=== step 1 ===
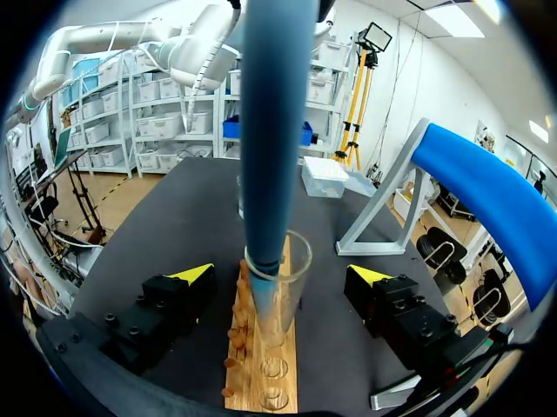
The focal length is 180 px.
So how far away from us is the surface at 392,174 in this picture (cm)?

around 23.5 cm

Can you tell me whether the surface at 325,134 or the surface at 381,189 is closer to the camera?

the surface at 381,189

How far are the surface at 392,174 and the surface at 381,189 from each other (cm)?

around 3.2 cm

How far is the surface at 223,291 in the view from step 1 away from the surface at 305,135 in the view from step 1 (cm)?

around 158.8 cm

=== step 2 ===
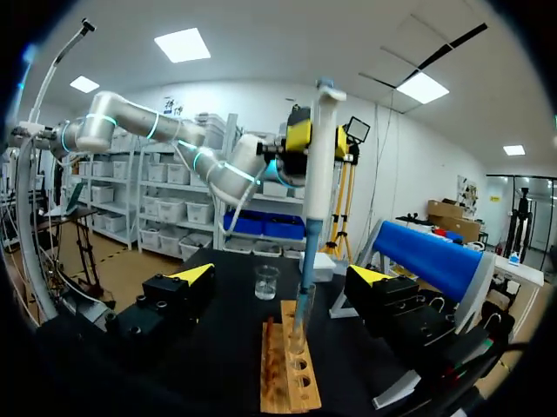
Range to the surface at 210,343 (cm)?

around 25.9 cm

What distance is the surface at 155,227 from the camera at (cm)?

around 201.8 cm

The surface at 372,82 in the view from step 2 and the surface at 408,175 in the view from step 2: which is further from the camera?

the surface at 408,175 in the view from step 2

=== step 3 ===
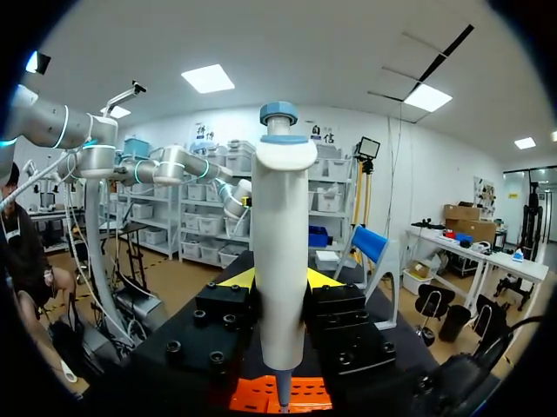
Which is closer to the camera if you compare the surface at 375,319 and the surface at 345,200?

the surface at 375,319

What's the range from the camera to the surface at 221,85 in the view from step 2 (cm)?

around 223.6 cm

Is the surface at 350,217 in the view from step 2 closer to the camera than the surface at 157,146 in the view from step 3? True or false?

true

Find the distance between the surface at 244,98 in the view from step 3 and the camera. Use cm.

around 257.4 cm

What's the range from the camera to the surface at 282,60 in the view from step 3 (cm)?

around 162.0 cm

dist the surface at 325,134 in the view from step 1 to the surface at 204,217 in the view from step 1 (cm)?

around 210.3 cm

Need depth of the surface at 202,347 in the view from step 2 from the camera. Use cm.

around 24.2 cm

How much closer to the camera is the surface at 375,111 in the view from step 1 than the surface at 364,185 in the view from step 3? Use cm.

58.7 cm

